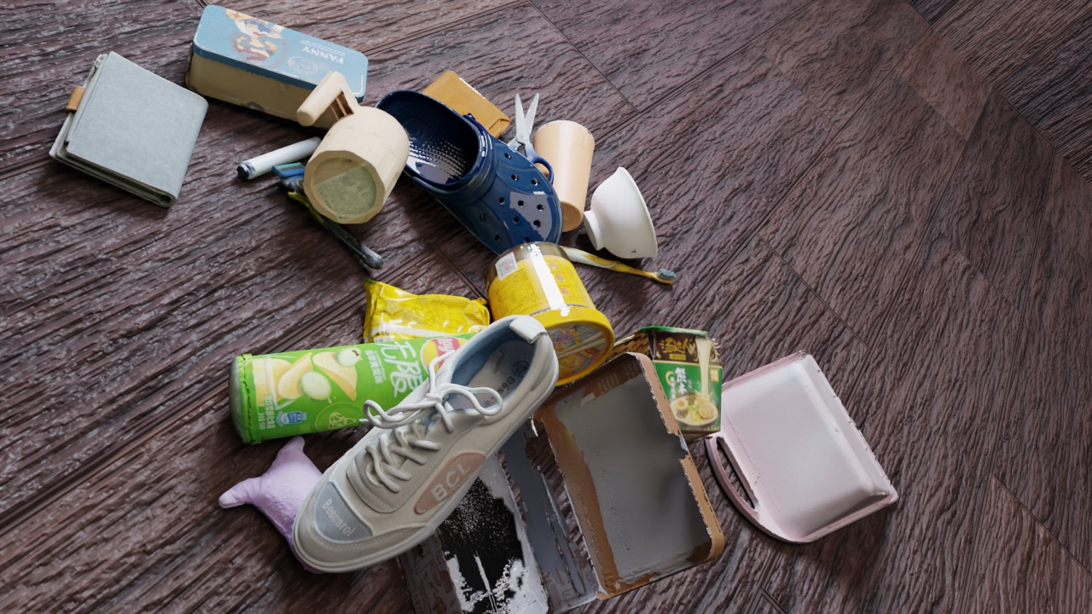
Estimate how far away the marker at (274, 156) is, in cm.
79.9
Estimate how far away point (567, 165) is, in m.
0.92
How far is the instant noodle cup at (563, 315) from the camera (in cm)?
79.6
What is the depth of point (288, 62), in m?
0.78
